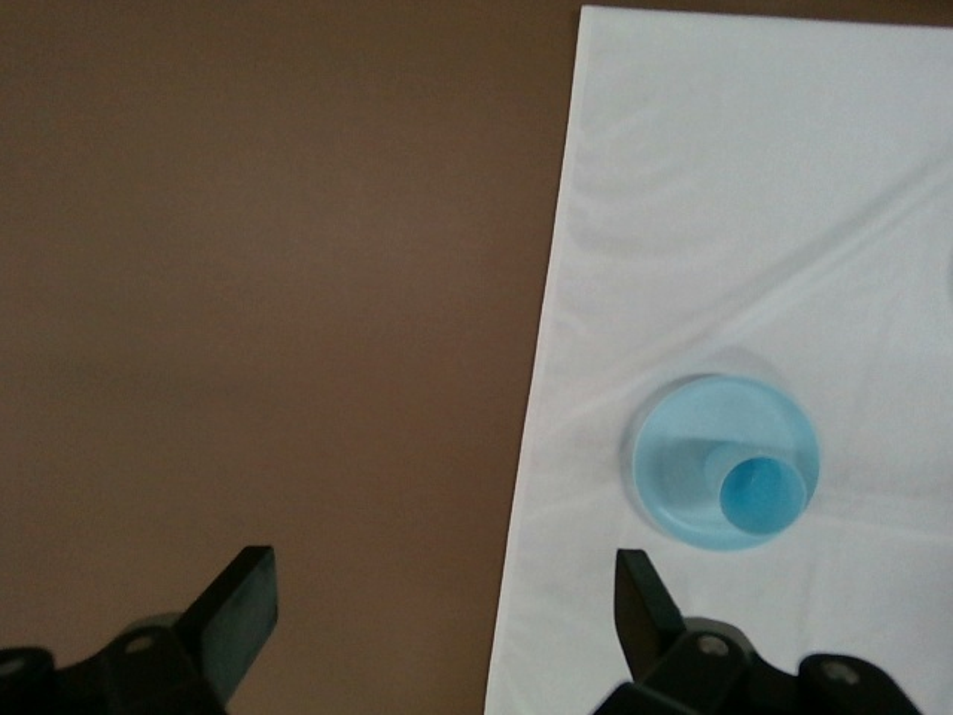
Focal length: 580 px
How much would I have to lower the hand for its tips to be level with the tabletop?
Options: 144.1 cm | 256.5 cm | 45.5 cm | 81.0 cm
45.5 cm
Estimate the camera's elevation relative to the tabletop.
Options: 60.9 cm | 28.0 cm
60.9 cm
